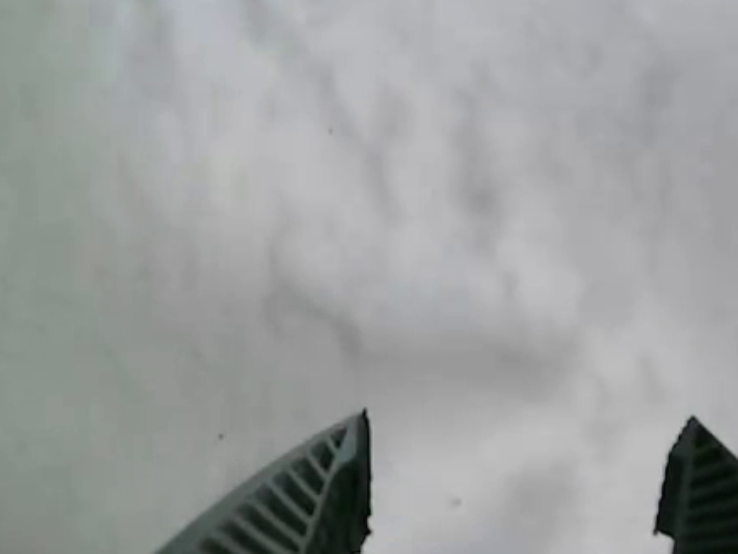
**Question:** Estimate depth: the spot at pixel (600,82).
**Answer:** ~4.8 inches

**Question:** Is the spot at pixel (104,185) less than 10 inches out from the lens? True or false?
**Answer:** True

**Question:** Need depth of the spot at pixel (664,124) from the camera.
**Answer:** ~4.7 inches

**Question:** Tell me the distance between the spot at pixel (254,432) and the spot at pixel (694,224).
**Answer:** ~3.3 inches

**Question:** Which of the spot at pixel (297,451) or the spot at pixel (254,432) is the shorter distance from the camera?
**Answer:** The spot at pixel (297,451)

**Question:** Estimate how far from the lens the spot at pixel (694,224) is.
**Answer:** ~4.8 inches

